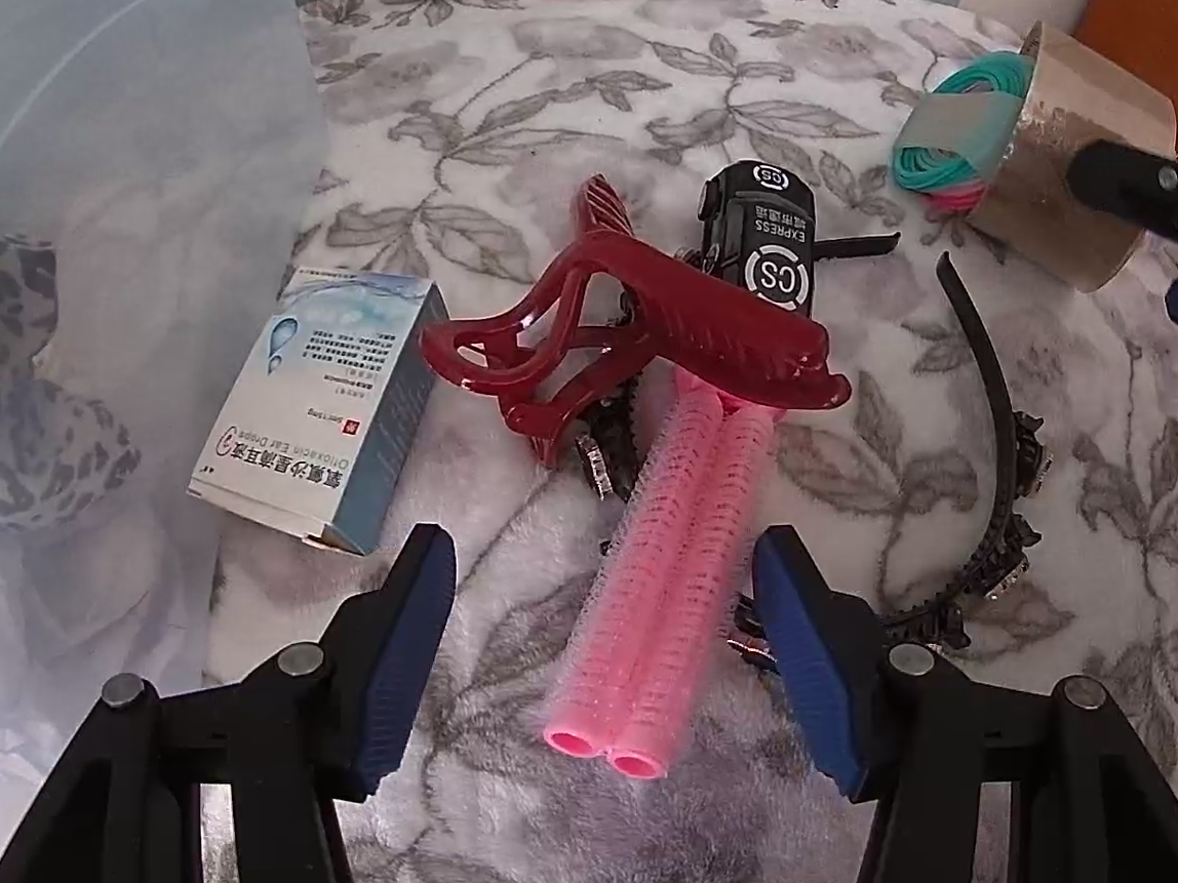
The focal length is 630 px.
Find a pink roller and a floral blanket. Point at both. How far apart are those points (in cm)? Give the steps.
Pink roller: pixel (587, 705), depth ≈ 9.2 cm
Floral blanket: pixel (512, 872), depth ≈ 10.8 cm
Offset across the image ≈ 6.0 cm
Depth offset = 10.8 − 9.2 = 1.6 cm
Total distance = √(offset across the image² + depth offset²) = √(6.0² + 1.6²) = 6.2 cm
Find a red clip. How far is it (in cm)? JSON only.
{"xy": [723, 334], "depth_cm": 11.3}
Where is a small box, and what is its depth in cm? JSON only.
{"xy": [307, 446], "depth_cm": 13.7}
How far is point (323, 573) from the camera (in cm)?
14.5
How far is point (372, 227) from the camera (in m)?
0.208
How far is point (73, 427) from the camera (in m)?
0.091
